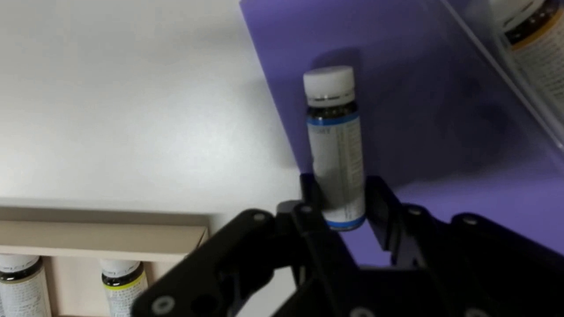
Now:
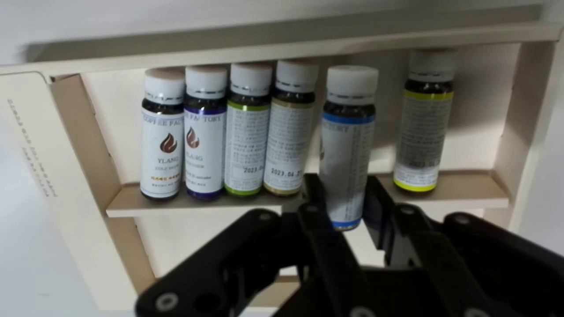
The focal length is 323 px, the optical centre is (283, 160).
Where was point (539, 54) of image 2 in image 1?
hidden
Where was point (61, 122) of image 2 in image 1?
out of view
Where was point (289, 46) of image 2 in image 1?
out of view
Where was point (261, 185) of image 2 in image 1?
out of view
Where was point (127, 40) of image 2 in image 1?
out of view
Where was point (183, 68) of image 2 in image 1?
out of view
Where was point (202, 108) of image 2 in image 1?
out of view
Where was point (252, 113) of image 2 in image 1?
out of view
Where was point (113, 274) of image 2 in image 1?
out of view
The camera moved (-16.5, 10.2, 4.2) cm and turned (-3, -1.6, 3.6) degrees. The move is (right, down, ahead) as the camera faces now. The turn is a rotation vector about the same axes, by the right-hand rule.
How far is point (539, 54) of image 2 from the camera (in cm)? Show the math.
Match in image 1: hidden, so can't triangulate
Depth by eye: about 15.3 cm
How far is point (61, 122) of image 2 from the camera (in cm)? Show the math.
Match in image 1: out of view, so can't triangulate
Depth by eye: about 17.7 cm
